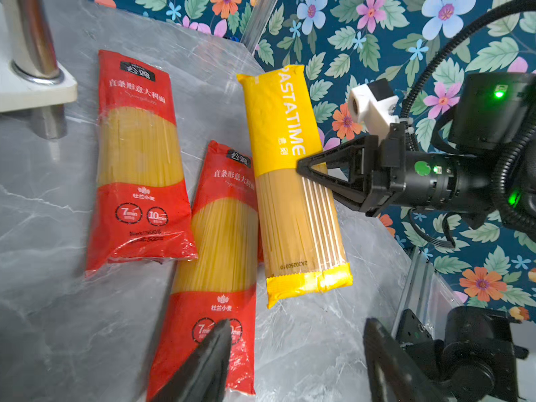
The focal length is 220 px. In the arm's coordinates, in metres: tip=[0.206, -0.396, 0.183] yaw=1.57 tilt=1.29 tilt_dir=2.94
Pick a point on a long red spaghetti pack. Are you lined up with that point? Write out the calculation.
Long red spaghetti pack: at (142, 210)
Where the gripper would land if lowered vertically: (186, 387)
Offset right in the image ≈ -0.092 m
Offset up in the image ≈ 0.123 m
Image right, in the arm's axes = (cos(yaw), sin(yaw)) = (cos(1.57), sin(1.57)) = (0.001, 1.000)
Image up, in the arm's axes = (-sin(yaw), cos(yaw)) = (-1.000, 0.001)
Move = offset right * image right + offset up * image up = -0.092 * (0.001, 1.000) + 0.123 * (-1.000, 0.001) = (-0.123, -0.092) m
Target = tip + move = (0.206, -0.396) + (-0.123, -0.092) = (0.083, -0.488) m
Length of the move = sqrt((-0.123)^2 + (-0.092)^2) = 0.154 m
Lined up (within 0.02 m)? 0.154 >= 0.02, so no
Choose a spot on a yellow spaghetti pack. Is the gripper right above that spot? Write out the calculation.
Yellow spaghetti pack: at (305, 257)
Where the gripper would land if lowered vertically: (186, 387)
Offset right in the image ≈ 0.057 m
Offset up in the image ≈ 0.089 m
Image right, in the arm's axes = (cos(yaw), sin(yaw)) = (cos(1.57), sin(1.57)) = (0.001, 1.000)
Image up, in the arm's axes = (-sin(yaw), cos(yaw)) = (-1.000, 0.001)
Move = offset right * image right + offset up * image up = 0.057 * (0.001, 1.000) + 0.089 * (-1.000, 0.001) = (-0.089, 0.057) m
Target = tip + move = (0.206, -0.396) + (-0.089, 0.057) = (0.117, -0.339) m
Length of the move = sqrt((-0.089)^2 + 0.057^2) = 0.106 m
Lined up (within 0.02 m)? 0.106 >= 0.02, so no
